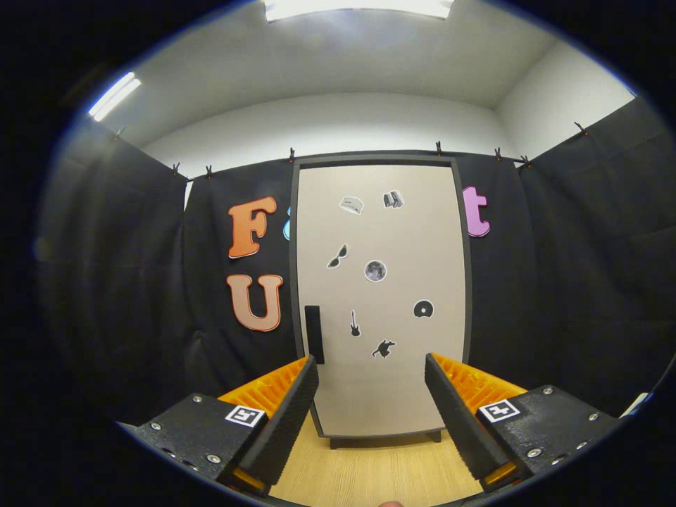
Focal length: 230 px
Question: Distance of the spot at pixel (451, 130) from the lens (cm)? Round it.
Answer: About 132 centimetres.

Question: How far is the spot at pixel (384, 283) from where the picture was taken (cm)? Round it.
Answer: About 44 centimetres.

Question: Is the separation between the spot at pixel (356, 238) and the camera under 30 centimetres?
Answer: No.

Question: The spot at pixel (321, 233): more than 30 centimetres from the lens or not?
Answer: Yes.

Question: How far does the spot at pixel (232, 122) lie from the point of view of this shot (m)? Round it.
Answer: About 1.47 metres.

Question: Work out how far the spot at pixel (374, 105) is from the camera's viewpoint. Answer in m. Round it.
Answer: About 1.40 metres.

